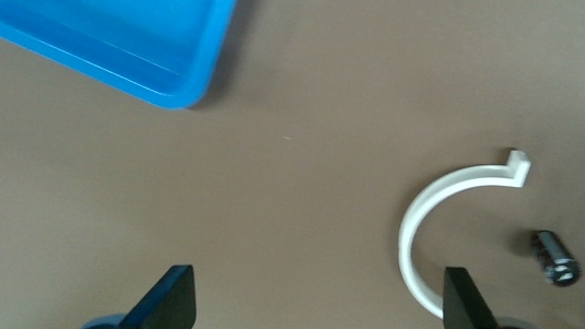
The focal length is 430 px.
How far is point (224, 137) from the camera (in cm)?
39.9
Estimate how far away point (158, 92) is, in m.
0.361
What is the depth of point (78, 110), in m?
0.406
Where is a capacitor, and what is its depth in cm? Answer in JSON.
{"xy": [559, 265], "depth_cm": 34.8}
